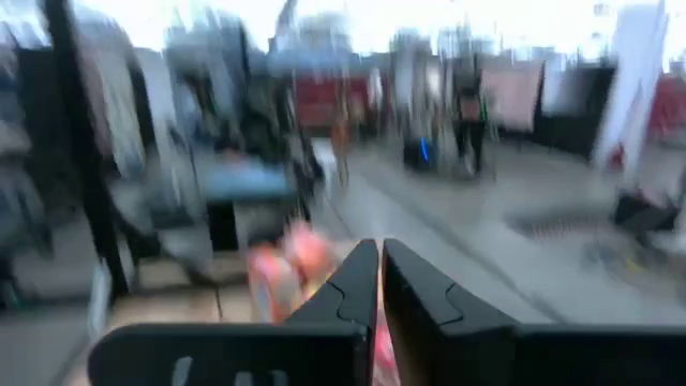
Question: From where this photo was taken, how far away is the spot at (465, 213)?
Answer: 2.80 m

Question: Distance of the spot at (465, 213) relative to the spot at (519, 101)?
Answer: 1.28 m

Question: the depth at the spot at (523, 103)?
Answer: 3.22 m

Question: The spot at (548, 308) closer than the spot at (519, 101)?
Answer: yes

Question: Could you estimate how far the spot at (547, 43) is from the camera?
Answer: 2.85 m

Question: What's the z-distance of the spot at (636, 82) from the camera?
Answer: 2.76 m

